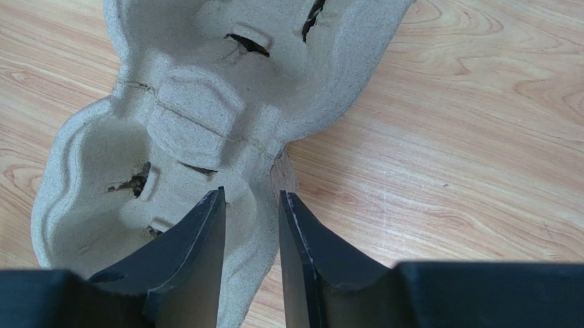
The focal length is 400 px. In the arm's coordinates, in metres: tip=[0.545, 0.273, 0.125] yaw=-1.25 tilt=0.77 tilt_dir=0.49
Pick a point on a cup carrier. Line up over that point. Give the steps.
Cup carrier: at (233, 91)
Spot straight below the gripper: (252, 197)
Offset right in the image ≈ -0.007 m
Offset up in the image ≈ 0.040 m
Image right, in the arm's axes = (cos(yaw), sin(yaw)) = (cos(-1.25), sin(-1.25)) = (0.315, -0.949)
Image up, in the arm's axes = (-sin(yaw), cos(yaw)) = (0.949, 0.315)
Move = offset right × image right + offset up × image up = -0.007 × (0.315, -0.949) + 0.040 × (0.949, 0.315) = (0.036, 0.019) m
Target = tip + move = (0.545, 0.273) + (0.036, 0.019) = (0.581, 0.292) m
Distance to move = √(0.036² + 0.019²) = 0.041 m
Lined up to begin with (within 0.02 m)? 0.041 ≥ 0.02, so no
